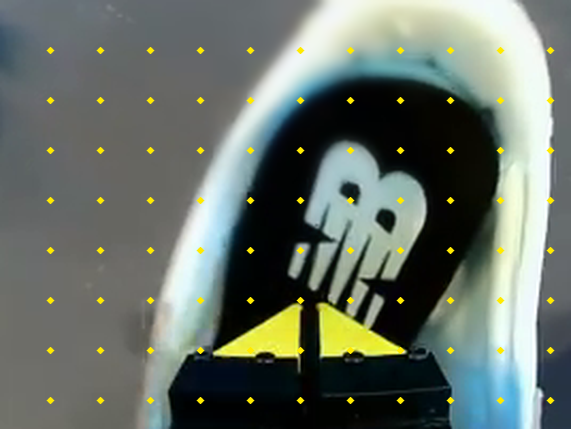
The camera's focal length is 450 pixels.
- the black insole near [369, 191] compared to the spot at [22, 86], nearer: The black insole near [369, 191]
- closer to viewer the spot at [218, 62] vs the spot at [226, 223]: The spot at [226, 223]
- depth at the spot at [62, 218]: 19.3 centimetres
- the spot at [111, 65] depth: 19.7 centimetres
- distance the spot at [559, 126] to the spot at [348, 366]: 16.1 centimetres
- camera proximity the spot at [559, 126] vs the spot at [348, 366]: The spot at [348, 366]
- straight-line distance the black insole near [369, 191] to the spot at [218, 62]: 12.3 centimetres
